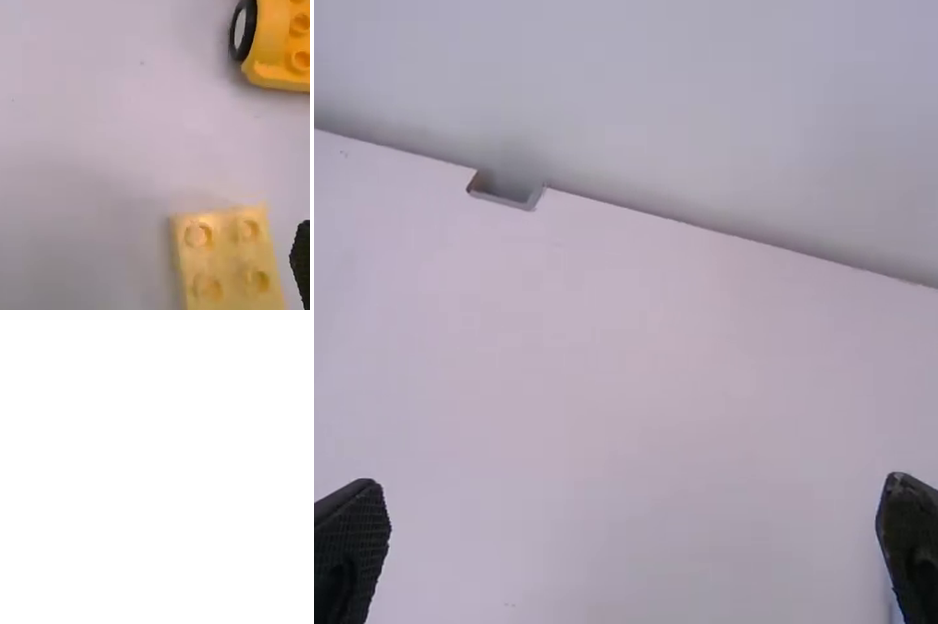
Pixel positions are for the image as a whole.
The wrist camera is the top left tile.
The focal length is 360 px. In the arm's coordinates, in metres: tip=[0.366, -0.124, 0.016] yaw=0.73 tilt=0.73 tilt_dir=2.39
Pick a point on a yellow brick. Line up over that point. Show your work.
Yellow brick: pixel (229, 266)
Going straight down, the gripper lands at: (129, 232)
Offset right in the picture ≈ 0.033 m
Offset up in the picture ≈ -0.009 m
Picture right, in the arm's axes = (cos(yaw), sin(yaw)) = (cos(0.73), sin(0.73)) = (0.745, 0.667)
Picture up, in the arm's axes = (-sin(yaw), cos(yaw)) = (-0.667, 0.745)
Move = offset right × picture right + offset up × picture up = 0.033 × (0.745, 0.667) + (-0.009) × (-0.667, 0.745) = (0.031, 0.015) m
Target = tip + move = (0.366, -0.124) + (0.031, 0.015) = (0.397, -0.109) m
Length of the move = √(0.031² + 0.015²) = 0.034 m
Already lined up (within 0.02 m)? 0.034 ≥ 0.02, so no
